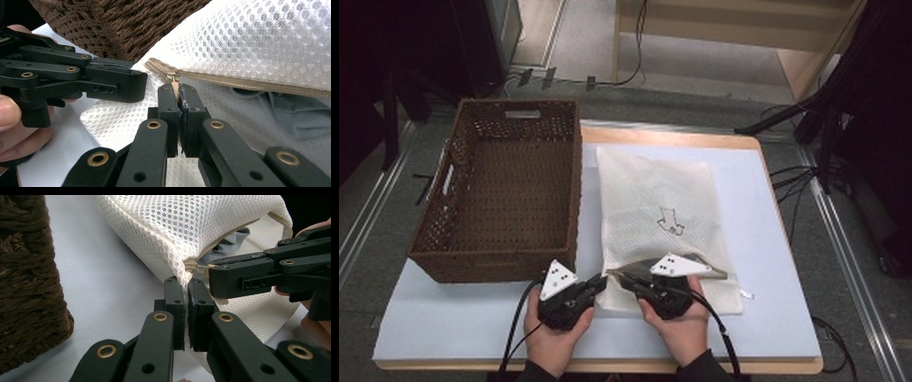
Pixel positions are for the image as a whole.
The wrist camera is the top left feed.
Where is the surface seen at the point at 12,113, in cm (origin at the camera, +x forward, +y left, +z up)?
(9.2, 8.3, -1.1)

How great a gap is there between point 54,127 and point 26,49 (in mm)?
93

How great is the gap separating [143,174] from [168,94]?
0.155 feet

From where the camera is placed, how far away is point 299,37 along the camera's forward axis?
6.5 cm

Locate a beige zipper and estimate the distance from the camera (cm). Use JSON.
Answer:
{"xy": [241, 82], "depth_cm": 8.4}

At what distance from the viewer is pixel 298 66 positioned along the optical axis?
0.068m

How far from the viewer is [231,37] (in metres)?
0.080

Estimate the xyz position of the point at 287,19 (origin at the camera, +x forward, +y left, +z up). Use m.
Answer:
(0.067, -0.049, 0.029)

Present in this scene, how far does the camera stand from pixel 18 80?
3.53 inches

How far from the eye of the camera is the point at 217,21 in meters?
0.086

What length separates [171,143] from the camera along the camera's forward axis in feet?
0.249

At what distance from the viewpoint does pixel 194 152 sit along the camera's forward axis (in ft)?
0.251

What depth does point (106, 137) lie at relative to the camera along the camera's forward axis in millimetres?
122

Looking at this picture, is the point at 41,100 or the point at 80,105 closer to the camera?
the point at 41,100

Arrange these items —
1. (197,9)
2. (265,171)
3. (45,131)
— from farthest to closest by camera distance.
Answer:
(197,9)
(45,131)
(265,171)

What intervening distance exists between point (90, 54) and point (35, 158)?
151mm

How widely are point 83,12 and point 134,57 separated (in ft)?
0.209

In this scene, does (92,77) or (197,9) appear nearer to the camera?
(92,77)
